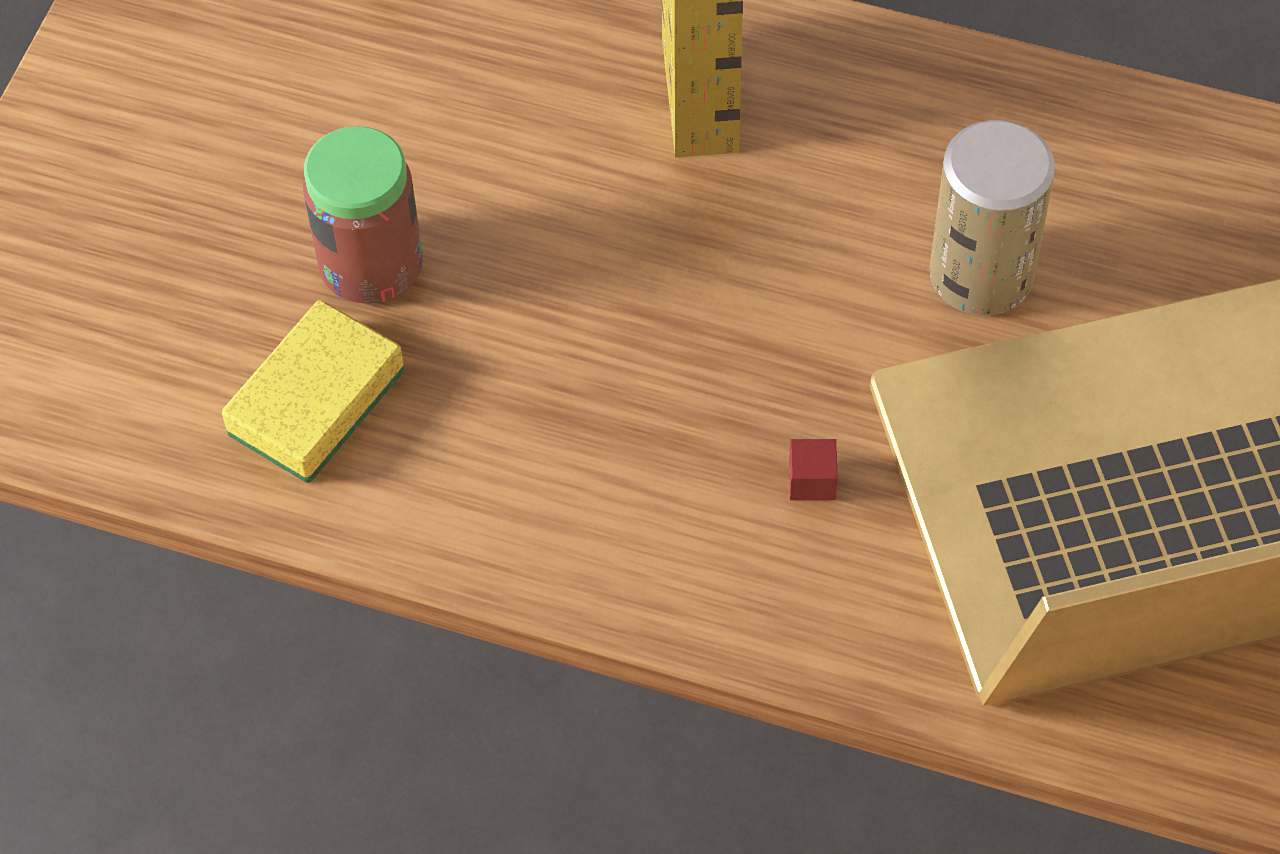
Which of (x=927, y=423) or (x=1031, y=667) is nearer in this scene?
(x=1031, y=667)

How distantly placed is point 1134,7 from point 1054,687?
1.32 meters

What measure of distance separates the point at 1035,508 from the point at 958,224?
0.578ft

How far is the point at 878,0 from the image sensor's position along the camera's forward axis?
9.162 ft

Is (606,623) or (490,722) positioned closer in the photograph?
(606,623)

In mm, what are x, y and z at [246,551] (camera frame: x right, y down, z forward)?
(-235, 75, 1686)

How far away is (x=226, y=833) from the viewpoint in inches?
92.44

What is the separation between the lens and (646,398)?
68.34 inches

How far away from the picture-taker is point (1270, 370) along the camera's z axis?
1.73 meters

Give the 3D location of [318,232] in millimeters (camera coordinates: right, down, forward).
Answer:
(-196, -119, 1720)

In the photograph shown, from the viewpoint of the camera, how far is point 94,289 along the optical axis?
1783mm

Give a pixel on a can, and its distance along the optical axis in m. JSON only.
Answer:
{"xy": [991, 216], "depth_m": 1.668}

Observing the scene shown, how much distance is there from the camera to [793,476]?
5.493 ft

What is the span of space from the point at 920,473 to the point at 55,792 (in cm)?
98.6

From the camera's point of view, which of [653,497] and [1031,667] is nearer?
[1031,667]

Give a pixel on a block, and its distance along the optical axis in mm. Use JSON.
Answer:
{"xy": [813, 469], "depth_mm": 1677}

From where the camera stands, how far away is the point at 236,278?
1786mm

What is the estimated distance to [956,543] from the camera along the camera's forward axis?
1667 mm

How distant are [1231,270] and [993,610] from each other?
29.7 centimetres
